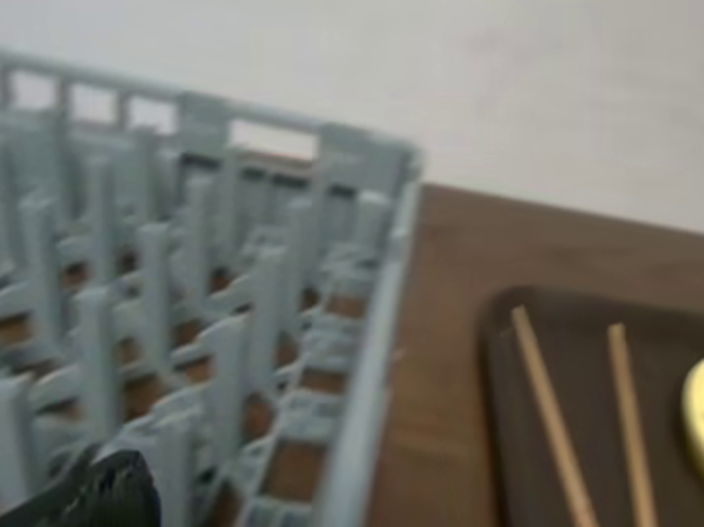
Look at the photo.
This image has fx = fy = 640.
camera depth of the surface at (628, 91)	0.554 metres
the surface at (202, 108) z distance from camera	0.439 metres
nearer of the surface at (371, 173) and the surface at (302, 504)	the surface at (302, 504)
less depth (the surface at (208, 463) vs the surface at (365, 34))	the surface at (208, 463)
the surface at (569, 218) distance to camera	0.599 metres
